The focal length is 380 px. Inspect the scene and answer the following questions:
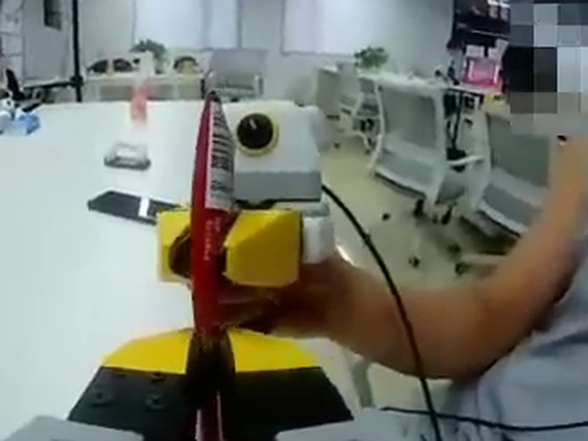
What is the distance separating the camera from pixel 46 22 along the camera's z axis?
1444 mm

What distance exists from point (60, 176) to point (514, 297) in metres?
0.87

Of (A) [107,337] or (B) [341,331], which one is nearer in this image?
(B) [341,331]

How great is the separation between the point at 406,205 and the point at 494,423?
2501mm

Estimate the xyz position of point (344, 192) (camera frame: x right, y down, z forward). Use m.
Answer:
(0.384, -0.204, 2.872)

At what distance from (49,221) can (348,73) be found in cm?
403.4

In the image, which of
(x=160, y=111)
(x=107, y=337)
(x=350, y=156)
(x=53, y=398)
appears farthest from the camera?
(x=350, y=156)

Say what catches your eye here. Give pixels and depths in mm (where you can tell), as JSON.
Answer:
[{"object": "dark phone", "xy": [131, 206], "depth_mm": 645}, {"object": "thin red coffee pouch", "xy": [205, 190]}]

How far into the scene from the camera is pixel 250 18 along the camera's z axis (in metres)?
4.61

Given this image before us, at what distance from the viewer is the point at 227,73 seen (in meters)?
4.18

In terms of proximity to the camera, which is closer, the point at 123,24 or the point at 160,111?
the point at 160,111

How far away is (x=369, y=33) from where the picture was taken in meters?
4.99

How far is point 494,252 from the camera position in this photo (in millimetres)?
2124

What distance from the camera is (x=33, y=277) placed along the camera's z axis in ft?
1.37

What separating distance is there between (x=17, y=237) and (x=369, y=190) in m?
2.64

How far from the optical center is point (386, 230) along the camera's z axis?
234.7 centimetres

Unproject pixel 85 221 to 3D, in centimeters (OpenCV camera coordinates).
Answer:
(-34.7, 1.1, 57.6)

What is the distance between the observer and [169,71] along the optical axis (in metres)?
3.33
